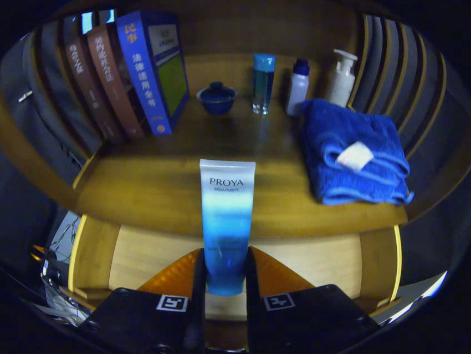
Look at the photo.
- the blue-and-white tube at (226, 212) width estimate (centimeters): 3
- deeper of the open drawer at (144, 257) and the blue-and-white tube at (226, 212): open drawer
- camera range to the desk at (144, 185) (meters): 0.24
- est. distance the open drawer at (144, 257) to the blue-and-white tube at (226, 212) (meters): 0.26
